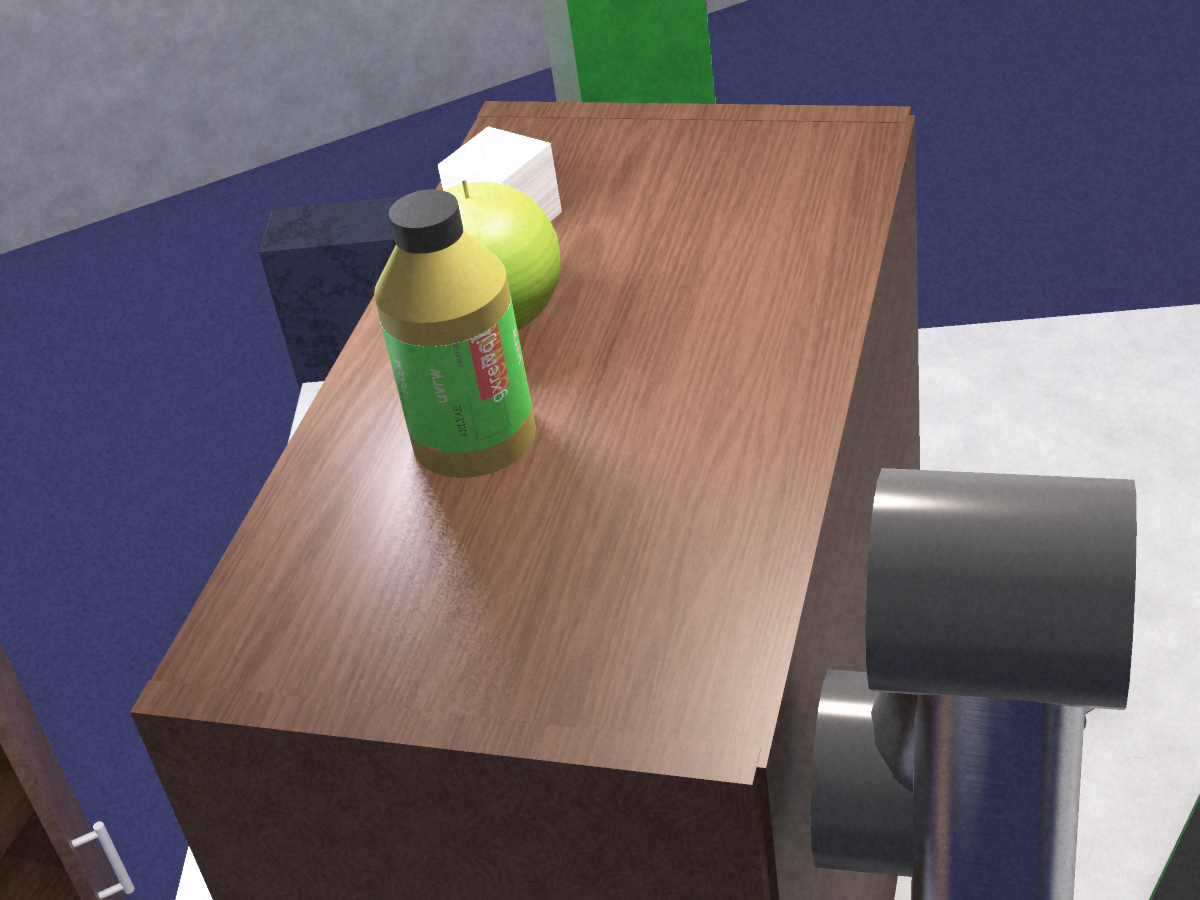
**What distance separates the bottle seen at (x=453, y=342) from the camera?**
Looks like 0.76 m.

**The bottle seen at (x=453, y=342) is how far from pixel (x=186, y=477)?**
Roughly 2.42 m.

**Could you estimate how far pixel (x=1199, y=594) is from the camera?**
Around 1.38 m.

